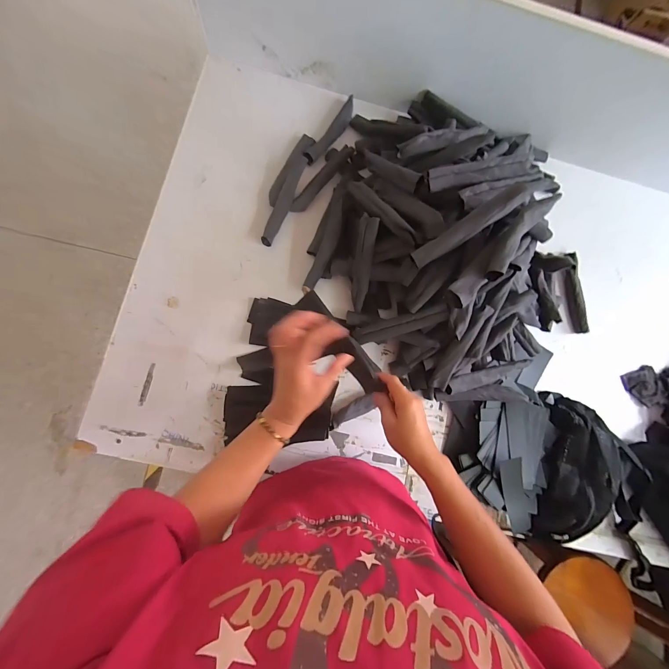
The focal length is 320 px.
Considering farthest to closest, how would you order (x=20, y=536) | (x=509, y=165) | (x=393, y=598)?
(x=20, y=536), (x=509, y=165), (x=393, y=598)

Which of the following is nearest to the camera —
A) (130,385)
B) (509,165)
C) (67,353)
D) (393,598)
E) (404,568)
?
(393,598)

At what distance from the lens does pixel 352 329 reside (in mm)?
652

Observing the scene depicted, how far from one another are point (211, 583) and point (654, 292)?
129.1 centimetres

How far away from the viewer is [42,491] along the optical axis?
114.5 centimetres

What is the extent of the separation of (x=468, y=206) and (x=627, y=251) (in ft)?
2.713

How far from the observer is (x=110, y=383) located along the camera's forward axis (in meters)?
0.590

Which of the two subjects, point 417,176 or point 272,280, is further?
point 272,280

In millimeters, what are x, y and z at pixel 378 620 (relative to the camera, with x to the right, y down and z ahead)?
(31, 200, 221)

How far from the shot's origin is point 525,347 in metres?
0.665

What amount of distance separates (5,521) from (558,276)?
1832 millimetres

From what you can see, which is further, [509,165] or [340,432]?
[340,432]

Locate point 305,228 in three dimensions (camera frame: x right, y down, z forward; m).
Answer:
(-0.063, -0.231, 0.687)

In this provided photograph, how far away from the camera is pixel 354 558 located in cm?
27.4

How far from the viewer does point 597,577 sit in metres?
0.877

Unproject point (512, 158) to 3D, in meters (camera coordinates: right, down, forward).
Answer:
(0.301, -0.297, 0.535)

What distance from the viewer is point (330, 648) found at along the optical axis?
0.660 feet

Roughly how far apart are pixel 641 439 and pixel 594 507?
0.840ft

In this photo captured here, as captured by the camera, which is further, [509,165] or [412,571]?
[509,165]

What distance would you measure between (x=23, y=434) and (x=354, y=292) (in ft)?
5.150

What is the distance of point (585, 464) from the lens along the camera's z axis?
0.625 m

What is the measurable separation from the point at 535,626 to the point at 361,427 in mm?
372

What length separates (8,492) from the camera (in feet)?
4.002
